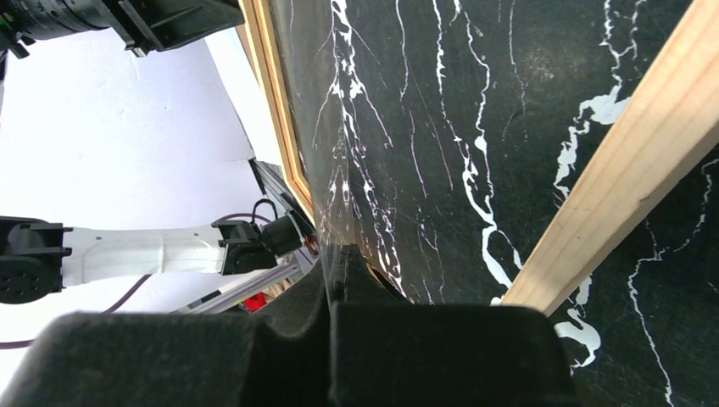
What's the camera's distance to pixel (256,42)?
About 33.9 cm.
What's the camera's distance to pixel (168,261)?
About 51.7 cm.
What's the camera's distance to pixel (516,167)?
About 14.7 cm.
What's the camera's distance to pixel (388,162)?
About 24.5 cm.
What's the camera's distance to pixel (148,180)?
About 79.8 cm.
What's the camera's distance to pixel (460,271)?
About 22.4 cm.
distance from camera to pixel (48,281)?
About 42.6 cm.
